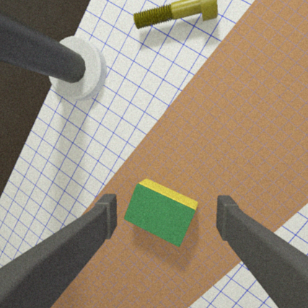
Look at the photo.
Is the sponge located at column 161, row 211 less than 20 in from the camera? Reply YES or NO.

YES

depth of the spot at pixel column 147, row 207
Report lengths in inches. Reply in plain English.

Looks like 11.4 in.

Could you estimate how far the bolt located at column 181, row 9 is from the camera (inches)? Reply in plain English.

It's about 10.5 in away.

